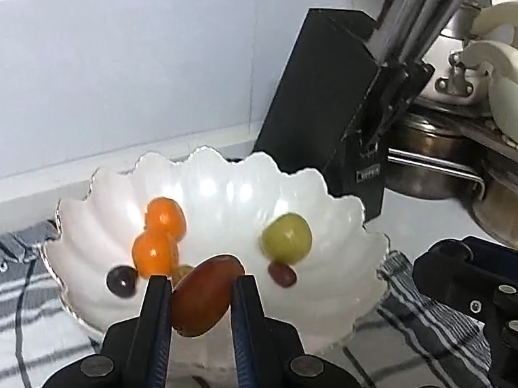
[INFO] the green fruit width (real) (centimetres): 4.7
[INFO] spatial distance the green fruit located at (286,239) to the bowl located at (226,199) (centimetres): 9.9
